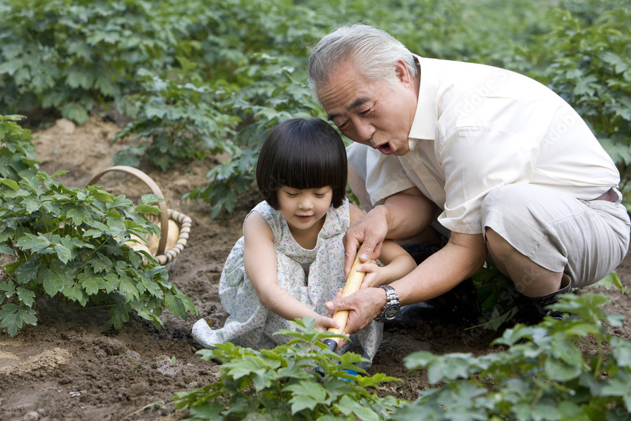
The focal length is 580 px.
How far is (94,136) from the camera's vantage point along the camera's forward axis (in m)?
4.92

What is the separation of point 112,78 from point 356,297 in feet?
12.1

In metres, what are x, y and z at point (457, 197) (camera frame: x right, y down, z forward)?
(0.55, -0.05, 2.26)

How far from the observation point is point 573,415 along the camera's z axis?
127cm

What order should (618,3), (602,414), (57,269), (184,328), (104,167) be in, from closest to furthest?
1. (602,414)
2. (57,269)
3. (184,328)
4. (104,167)
5. (618,3)

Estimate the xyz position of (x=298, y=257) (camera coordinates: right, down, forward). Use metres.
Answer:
(-0.07, 0.20, 2.51)

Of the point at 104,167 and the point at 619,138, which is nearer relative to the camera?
the point at 619,138

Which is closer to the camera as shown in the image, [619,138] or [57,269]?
[57,269]

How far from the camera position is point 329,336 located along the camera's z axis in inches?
63.2

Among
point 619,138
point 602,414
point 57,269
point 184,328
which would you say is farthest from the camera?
point 619,138

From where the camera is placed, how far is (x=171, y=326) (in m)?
2.71

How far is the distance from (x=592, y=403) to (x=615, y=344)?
16cm

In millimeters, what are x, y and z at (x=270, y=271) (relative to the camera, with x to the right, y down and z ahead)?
(-178, 240, 2310)

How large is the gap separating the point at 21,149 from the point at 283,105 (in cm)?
147

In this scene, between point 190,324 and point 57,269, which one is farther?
point 190,324

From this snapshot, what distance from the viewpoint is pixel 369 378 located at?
1.57m

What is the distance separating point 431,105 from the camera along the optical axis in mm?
2396

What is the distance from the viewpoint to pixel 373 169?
111 inches

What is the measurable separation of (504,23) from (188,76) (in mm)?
6309

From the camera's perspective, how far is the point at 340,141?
236 cm

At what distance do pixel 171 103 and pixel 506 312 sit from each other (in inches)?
112

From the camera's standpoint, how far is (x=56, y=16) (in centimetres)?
472

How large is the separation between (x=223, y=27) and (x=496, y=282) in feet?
13.6
